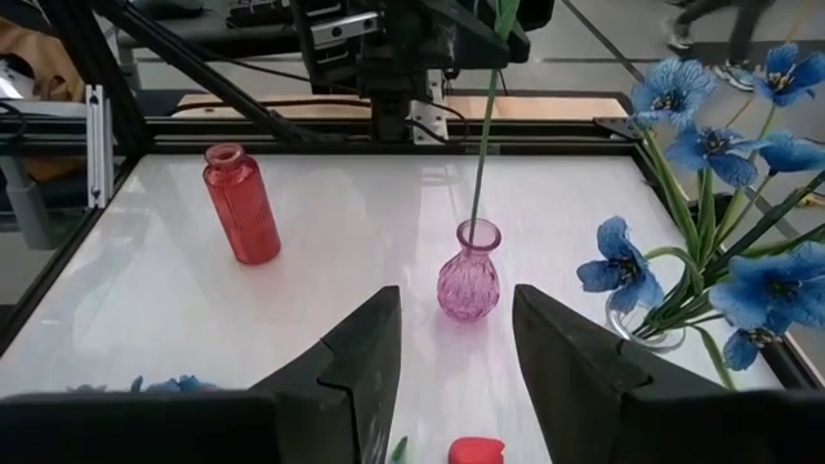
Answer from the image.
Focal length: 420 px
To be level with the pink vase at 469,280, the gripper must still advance 24cm.
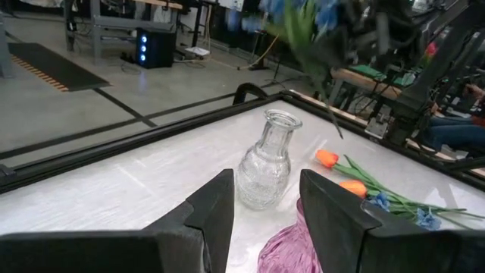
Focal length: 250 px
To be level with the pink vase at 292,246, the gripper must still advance 7cm.
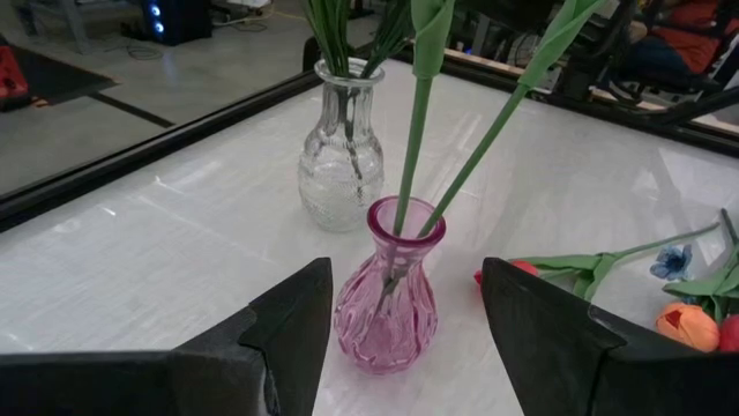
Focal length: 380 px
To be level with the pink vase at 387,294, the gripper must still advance 7cm.
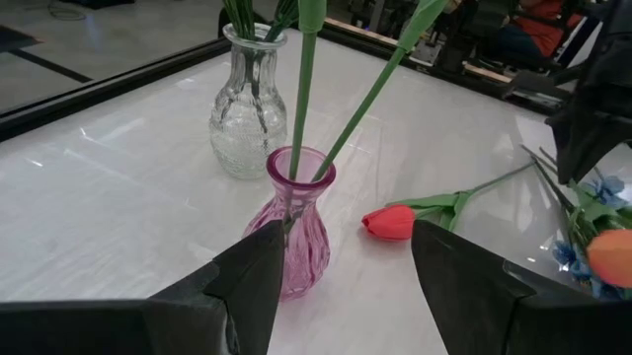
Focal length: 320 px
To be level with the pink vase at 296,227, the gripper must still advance 7cm.
